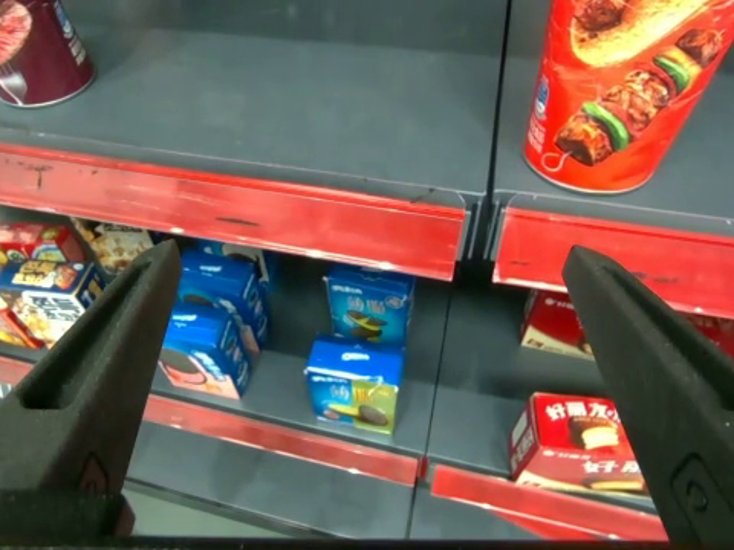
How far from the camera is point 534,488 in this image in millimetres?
559

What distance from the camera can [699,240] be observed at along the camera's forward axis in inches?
9.66

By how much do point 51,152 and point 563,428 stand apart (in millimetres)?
489

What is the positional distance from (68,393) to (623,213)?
0.251 meters

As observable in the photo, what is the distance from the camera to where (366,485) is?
901 millimetres

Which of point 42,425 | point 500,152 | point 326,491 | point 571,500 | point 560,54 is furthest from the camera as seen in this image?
point 326,491

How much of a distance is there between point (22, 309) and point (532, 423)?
0.594 metres

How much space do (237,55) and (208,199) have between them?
0.134 metres

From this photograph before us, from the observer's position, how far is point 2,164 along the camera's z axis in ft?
1.006

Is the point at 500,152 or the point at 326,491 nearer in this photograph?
the point at 500,152

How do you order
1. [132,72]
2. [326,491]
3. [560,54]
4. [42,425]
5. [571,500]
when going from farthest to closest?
1. [326,491]
2. [571,500]
3. [132,72]
4. [560,54]
5. [42,425]

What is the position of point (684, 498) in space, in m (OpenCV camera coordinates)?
(0.052, 0.037, 0.084)

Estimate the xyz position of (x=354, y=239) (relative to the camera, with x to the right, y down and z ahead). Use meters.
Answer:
(-0.007, -0.020, 0.281)

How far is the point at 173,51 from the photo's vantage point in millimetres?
365

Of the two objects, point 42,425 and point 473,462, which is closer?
point 42,425

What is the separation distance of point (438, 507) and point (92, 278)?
660 mm

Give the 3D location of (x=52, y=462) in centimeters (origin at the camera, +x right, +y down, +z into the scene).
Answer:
(-4.3, 2.5, 6.5)

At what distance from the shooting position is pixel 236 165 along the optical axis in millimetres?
284

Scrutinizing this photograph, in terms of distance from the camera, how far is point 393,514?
0.896 metres

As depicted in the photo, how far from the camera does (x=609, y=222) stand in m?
0.252

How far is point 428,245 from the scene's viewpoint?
0.273m

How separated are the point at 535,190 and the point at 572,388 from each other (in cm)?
44.8
